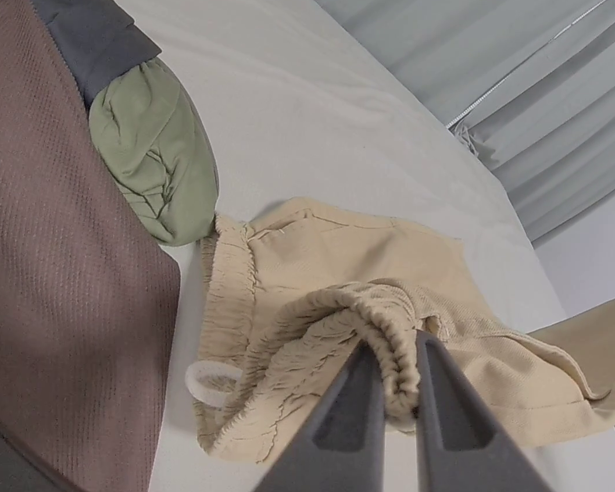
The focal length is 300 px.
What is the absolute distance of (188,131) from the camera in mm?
217

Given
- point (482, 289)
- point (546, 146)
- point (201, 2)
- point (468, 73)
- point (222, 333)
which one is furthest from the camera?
point (546, 146)

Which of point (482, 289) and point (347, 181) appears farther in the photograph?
point (482, 289)

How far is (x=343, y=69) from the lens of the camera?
62.7 cm

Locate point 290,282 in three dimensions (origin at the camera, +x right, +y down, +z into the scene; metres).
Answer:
(-0.012, 0.026, 0.218)

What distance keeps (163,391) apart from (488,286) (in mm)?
561

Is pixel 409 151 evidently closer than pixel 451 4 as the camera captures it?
Yes

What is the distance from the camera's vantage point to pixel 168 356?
17.8 centimetres

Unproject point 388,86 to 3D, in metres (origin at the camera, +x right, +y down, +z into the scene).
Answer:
(0.238, -0.496, 0.835)

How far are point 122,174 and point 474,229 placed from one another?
0.692 meters

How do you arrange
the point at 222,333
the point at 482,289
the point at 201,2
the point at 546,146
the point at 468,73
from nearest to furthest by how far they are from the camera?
the point at 222,333
the point at 201,2
the point at 482,289
the point at 468,73
the point at 546,146

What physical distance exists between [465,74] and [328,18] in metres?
0.619

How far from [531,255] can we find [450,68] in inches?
33.84

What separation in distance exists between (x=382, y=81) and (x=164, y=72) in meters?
0.796

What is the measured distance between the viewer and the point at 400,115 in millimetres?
747

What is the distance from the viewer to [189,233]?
209 millimetres

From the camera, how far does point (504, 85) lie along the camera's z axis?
979 mm

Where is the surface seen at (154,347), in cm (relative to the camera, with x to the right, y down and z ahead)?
(-8.7, 5.8, 16.8)

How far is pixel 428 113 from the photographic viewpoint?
1.084 m

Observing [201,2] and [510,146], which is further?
[510,146]

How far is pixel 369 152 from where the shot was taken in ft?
1.579

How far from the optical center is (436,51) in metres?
0.925

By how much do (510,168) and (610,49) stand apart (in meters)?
0.824
